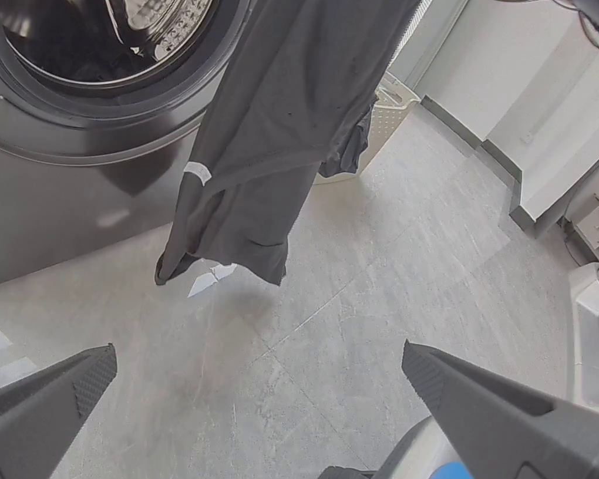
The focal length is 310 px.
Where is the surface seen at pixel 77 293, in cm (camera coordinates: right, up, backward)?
(-38.5, -10.7, -45.5)

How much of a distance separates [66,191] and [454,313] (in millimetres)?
1011

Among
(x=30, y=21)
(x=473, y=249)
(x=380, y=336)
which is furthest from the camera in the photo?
(x=473, y=249)

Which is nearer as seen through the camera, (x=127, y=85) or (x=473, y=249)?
(x=127, y=85)

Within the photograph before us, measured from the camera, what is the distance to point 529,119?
2.038 m

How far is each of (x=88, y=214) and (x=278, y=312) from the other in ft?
1.354

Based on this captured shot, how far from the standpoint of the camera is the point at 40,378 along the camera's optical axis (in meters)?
0.061

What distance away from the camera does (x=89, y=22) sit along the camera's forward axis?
38.9cm

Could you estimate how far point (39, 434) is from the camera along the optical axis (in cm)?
5.2

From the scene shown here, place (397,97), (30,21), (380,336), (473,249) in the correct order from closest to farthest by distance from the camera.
1. (30,21)
2. (380,336)
3. (397,97)
4. (473,249)

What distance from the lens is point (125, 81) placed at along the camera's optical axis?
35.9 cm

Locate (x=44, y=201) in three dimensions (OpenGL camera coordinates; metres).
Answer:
(-0.351, 0.043, -0.333)

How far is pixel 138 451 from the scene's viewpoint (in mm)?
377

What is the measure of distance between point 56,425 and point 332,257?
76.2cm

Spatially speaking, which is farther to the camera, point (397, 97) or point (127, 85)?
point (397, 97)

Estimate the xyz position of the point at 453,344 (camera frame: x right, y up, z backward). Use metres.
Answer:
(0.435, -0.299, -0.819)

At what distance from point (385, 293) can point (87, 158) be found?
747 mm

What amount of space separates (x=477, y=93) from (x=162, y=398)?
254.0 centimetres

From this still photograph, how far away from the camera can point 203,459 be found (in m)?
0.416

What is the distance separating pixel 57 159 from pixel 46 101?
0.086 meters

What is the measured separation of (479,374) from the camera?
0.077 m

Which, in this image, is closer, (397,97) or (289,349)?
(289,349)

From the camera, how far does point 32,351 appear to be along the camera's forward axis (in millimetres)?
366
